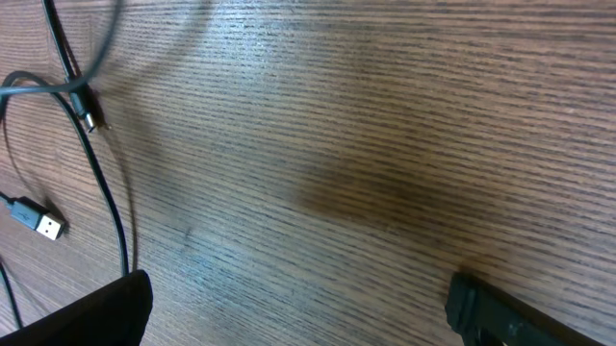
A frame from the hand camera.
distance camera to the USB plug	183 millimeters
lateral move to align with the USB plug	164 millimeters left
